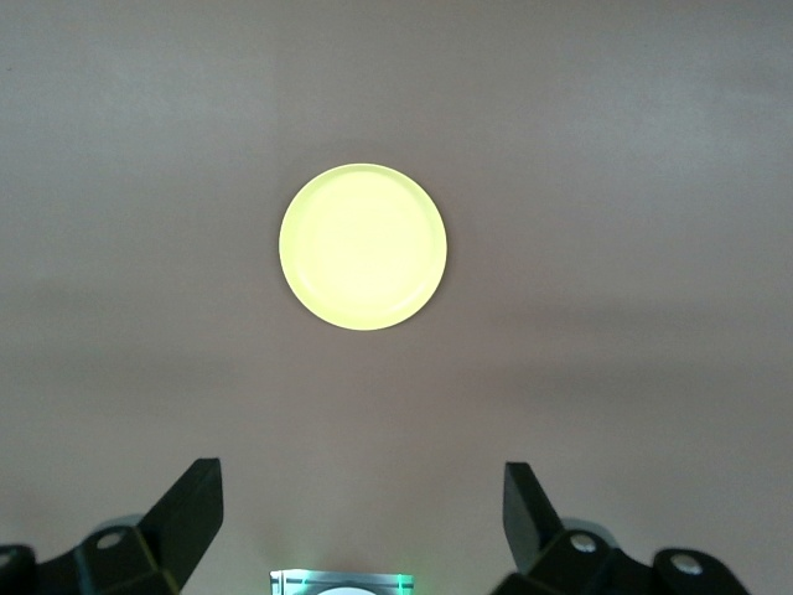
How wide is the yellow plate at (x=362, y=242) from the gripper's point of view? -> Approximately 18.7 cm.
